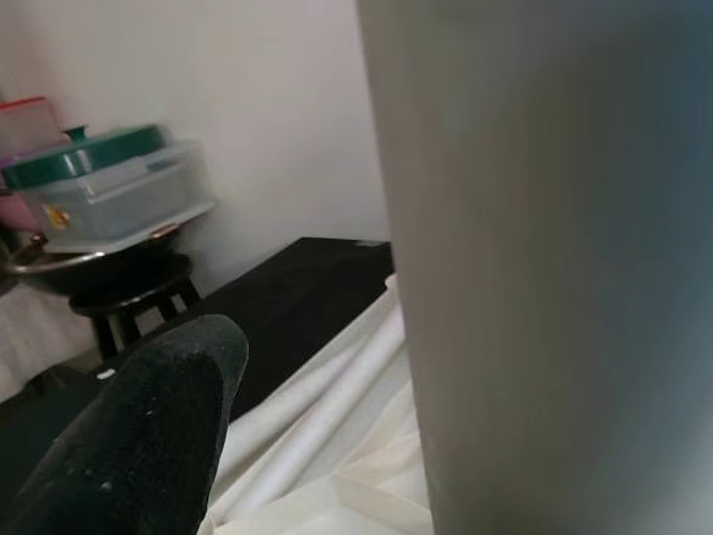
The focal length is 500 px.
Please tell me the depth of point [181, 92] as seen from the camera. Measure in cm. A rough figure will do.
approximately 85 cm
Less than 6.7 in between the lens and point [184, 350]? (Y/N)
Y
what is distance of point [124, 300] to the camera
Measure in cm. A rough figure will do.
approximately 86 cm
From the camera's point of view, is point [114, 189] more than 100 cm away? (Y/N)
N
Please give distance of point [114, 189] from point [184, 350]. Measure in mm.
approximately 845 mm
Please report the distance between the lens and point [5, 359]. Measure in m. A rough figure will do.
approximately 1.01 m
